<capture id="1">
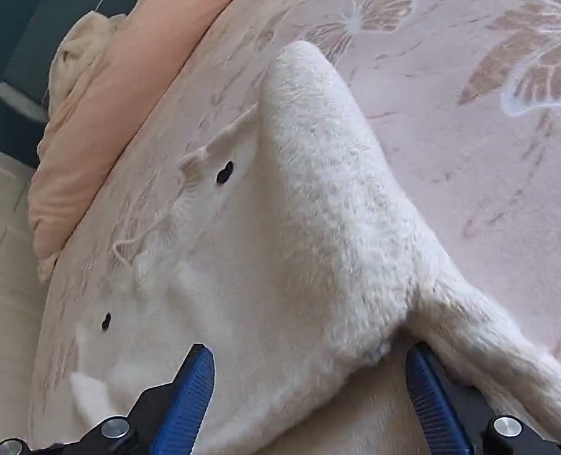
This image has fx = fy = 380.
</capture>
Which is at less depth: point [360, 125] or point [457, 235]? point [457, 235]
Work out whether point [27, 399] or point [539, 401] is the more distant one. point [27, 399]
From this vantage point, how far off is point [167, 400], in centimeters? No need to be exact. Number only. 9
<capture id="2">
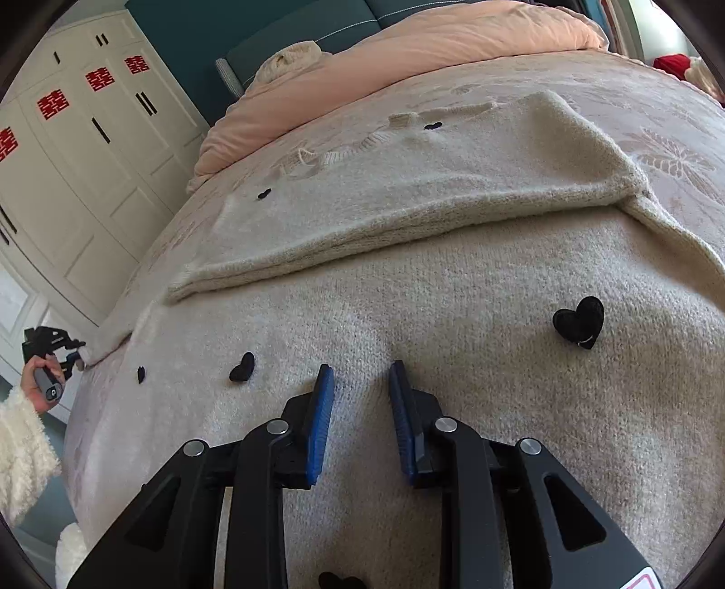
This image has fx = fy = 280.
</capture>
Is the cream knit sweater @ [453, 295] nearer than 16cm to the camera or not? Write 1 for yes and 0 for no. 1
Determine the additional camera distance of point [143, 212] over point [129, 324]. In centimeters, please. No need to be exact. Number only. 76
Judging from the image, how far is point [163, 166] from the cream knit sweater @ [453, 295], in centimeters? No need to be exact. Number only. 185
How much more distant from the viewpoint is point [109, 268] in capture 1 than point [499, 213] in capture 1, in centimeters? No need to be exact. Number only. 36
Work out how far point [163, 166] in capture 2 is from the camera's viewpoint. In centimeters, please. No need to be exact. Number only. 121
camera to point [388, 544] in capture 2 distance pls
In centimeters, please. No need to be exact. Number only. 6
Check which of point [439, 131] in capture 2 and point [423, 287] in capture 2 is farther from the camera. point [439, 131] in capture 2
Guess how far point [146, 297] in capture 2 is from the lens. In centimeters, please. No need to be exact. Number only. 36
